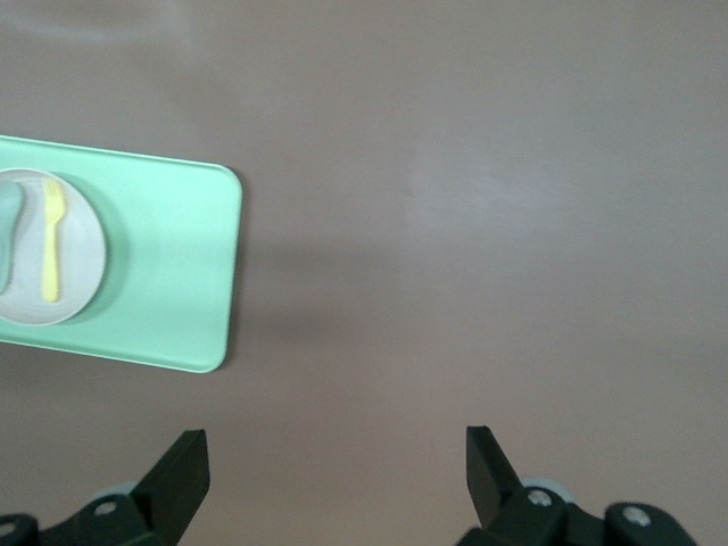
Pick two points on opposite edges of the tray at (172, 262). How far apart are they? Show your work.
Real size ≈ 26.7 cm
Edge pixels: (98, 355), (125, 154)
Size in pixels = √((125 − 98)² + (355 − 154)²) = 203 px
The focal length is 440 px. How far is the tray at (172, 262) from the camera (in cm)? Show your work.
Depth = focal length × real size / size in pixels = 440 × 26.7 / 203 = 57.9 cm
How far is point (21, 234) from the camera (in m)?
0.562
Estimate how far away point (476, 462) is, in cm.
13.5
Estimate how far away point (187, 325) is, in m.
0.567
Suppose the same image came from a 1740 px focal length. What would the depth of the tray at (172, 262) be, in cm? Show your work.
Depth = focal length × real size / size in pixels = 1740 × 26.7 / 203 = 228.9 cm
